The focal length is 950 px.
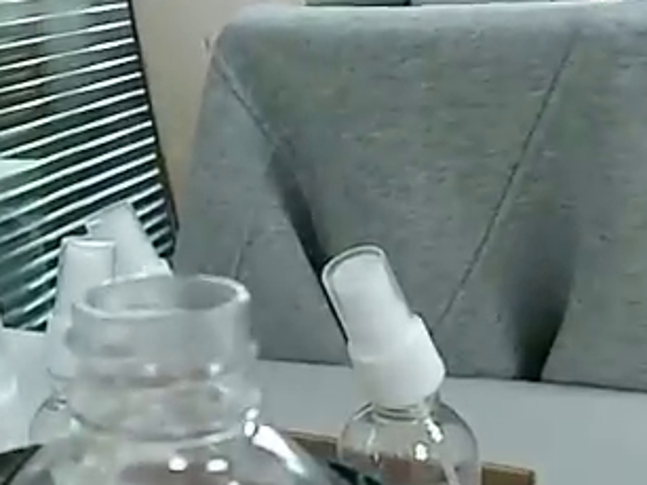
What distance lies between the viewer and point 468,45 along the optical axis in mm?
445

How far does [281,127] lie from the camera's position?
0.50 metres

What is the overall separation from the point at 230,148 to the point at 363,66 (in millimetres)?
89

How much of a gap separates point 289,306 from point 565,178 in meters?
0.17

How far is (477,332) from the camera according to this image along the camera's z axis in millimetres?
516

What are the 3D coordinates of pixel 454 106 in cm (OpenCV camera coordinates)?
(5.9, -6.2, 45.7)

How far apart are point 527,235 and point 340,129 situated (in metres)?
0.10

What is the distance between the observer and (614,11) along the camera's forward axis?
0.43m

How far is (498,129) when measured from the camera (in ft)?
1.49

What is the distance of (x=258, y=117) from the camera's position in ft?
1.64

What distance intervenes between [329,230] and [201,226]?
7.6 cm

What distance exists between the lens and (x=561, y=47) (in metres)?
0.43

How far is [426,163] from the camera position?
1.557ft

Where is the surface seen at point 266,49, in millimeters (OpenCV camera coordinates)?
(-29, -97, 488)

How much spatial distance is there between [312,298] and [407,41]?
15.7 centimetres

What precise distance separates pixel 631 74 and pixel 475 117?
6.7 cm

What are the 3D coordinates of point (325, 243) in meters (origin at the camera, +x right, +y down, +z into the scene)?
(0.001, 0.001, 0.523)

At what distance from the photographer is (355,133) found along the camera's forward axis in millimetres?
482
